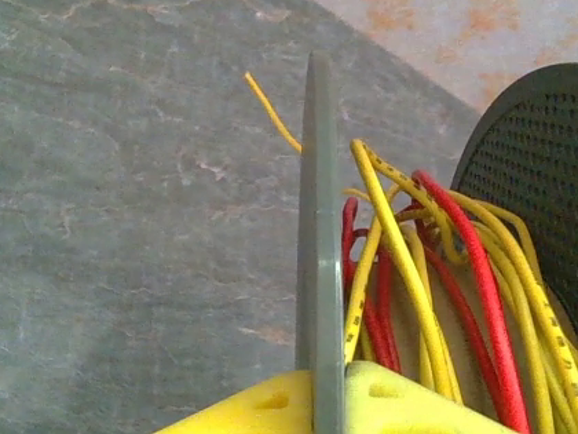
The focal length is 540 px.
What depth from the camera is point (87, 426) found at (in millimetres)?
323

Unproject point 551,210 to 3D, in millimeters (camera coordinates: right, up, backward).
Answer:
(68, 2, -136)

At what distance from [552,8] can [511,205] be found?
370mm

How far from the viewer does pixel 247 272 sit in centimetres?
39.3

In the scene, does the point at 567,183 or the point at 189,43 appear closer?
the point at 567,183

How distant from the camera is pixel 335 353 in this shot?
0.065 m

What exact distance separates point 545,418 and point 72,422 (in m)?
0.289

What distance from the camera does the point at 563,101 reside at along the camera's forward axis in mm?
130

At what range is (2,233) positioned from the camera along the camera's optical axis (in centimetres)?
33.9

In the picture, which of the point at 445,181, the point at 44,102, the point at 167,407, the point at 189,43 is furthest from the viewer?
the point at 445,181

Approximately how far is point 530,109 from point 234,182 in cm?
28.8

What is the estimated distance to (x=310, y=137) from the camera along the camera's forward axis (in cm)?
9.3

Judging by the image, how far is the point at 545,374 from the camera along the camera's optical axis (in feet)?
0.354

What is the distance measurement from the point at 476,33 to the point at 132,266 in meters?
0.364

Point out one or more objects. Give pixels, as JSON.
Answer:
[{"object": "cables", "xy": [449, 279]}]

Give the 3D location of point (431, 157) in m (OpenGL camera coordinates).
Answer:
(0.136, 0.057, -0.505)

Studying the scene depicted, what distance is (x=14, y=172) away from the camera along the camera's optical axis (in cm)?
35.4

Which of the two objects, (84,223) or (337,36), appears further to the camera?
(337,36)
